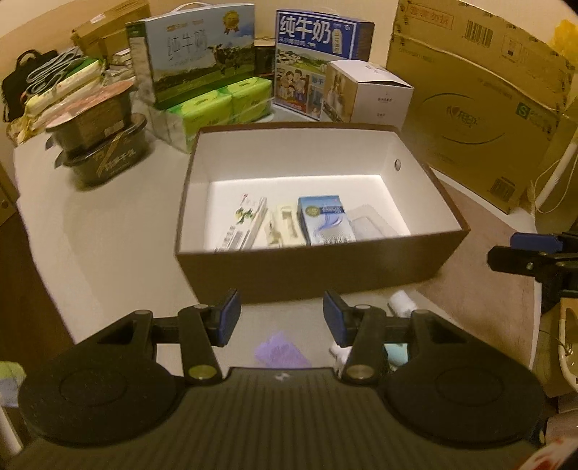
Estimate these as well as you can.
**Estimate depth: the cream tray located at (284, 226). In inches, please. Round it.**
The cream tray located at (284, 226) sits about 15 in away.

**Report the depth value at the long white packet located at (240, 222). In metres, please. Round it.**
0.39 m, roughly.

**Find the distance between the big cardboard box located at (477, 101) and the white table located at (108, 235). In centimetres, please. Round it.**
The distance is about 74 cm.

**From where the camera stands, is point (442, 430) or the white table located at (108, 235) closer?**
point (442, 430)

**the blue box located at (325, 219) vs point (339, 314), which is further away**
The blue box located at (325, 219) is more distant.

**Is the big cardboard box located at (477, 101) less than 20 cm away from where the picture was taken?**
No

